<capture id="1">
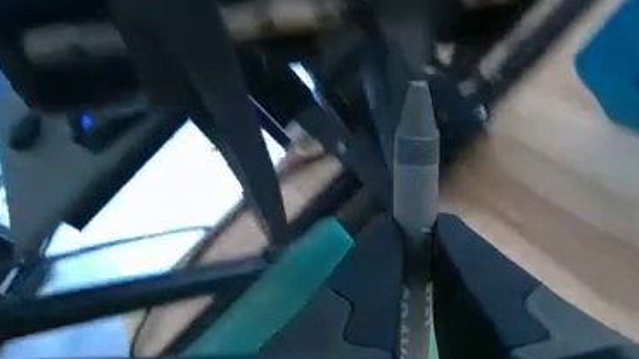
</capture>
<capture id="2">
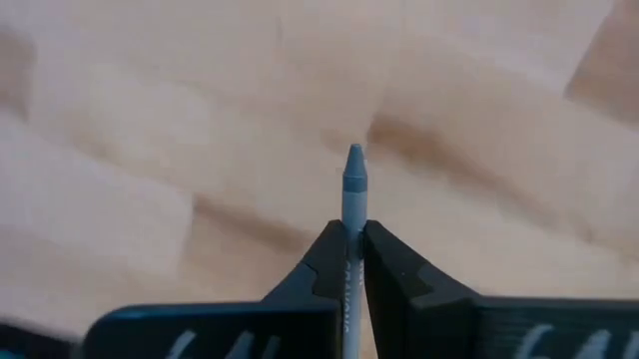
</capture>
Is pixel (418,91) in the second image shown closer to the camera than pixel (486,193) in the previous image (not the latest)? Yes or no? yes
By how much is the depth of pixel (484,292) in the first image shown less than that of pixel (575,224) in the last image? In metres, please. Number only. 0.060
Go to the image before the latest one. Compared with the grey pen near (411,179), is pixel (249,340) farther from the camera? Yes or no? yes
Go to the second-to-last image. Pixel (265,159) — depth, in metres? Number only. 0.155
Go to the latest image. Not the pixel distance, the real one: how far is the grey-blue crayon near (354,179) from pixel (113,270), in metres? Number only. 0.118
